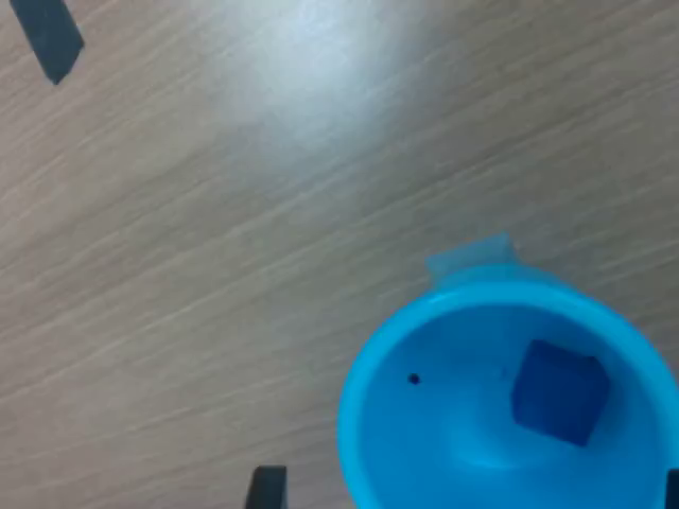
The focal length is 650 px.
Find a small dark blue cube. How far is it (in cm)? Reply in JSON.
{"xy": [562, 386], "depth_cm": 22.6}
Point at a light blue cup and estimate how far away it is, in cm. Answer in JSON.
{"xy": [430, 437], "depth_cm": 26.3}
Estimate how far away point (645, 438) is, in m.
0.20
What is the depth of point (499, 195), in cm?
24.9
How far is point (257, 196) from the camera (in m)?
0.27
